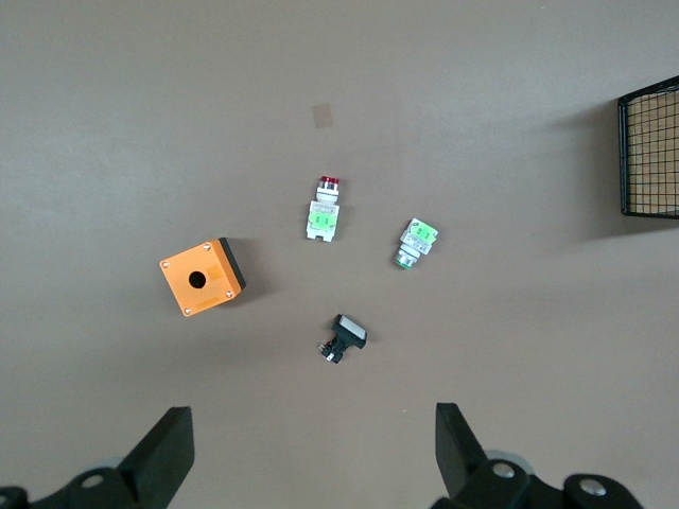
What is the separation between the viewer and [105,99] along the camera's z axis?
1.752ft

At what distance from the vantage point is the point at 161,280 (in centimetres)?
57.3

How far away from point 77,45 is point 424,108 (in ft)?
1.49

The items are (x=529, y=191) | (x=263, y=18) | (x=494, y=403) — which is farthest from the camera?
(x=494, y=403)

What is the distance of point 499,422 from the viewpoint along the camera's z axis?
1.993ft

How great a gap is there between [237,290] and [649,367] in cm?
59.8

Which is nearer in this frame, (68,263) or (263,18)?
(263,18)

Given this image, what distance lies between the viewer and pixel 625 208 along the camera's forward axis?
55.3 centimetres

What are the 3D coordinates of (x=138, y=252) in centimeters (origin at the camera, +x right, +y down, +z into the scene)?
(-28.3, -0.9, 56.6)

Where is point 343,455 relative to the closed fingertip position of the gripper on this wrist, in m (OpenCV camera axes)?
(0.011, 0.234, 0.452)

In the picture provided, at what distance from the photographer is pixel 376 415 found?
605 mm

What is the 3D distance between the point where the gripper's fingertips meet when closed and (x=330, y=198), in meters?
0.39

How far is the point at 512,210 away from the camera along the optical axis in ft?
1.83

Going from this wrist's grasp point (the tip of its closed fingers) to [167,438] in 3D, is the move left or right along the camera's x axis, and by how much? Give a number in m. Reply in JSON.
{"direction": "left", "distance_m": 0.045}

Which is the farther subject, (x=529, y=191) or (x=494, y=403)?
(x=494, y=403)

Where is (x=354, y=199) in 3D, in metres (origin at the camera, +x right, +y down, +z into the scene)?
(0.016, -0.080, 0.556)

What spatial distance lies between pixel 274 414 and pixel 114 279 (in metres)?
0.30

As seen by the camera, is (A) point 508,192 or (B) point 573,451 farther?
(B) point 573,451

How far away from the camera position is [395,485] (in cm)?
62.4

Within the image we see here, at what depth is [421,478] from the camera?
62.3 centimetres

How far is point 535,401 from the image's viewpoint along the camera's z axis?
602mm

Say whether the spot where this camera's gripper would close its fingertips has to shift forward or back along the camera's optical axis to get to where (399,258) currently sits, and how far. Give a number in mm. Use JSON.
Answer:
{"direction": "forward", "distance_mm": 380}

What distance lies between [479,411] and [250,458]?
1.143ft

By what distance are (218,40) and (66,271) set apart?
0.38 meters

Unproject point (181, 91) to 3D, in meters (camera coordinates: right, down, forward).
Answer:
(-0.210, -0.219, 0.533)

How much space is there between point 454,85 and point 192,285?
16.63 inches

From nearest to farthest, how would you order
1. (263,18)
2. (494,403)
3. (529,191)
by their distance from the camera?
(263,18)
(529,191)
(494,403)
